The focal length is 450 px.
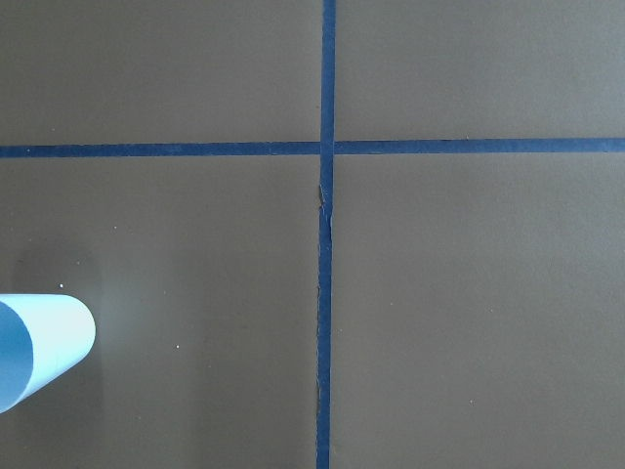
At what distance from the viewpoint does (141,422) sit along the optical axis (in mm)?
360

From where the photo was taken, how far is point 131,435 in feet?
1.182

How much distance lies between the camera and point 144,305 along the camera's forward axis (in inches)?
14.16

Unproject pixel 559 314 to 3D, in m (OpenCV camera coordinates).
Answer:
(0.178, 0.059, 0.328)

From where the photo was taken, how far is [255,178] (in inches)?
13.81

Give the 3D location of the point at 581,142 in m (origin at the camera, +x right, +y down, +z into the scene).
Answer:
(0.194, -0.066, 0.326)

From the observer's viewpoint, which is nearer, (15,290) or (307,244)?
(307,244)

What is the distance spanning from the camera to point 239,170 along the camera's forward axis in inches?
13.86

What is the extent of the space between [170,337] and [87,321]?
0.211 feet

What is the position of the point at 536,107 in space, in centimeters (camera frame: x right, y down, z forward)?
(16.3, -9.1, 33.0)

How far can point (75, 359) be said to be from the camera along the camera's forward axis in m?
0.332

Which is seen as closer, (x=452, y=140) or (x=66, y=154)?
(x=452, y=140)

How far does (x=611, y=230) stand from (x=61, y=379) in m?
0.439

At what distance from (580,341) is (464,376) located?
8.7 centimetres

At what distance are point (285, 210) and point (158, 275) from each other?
0.373 feet

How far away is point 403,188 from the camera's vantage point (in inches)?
13.36

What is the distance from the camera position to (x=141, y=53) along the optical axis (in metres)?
0.361

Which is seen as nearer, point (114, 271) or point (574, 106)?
point (574, 106)

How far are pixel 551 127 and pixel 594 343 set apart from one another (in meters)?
0.159

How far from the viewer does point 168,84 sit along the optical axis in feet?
1.176

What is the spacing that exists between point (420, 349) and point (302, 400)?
0.098 metres
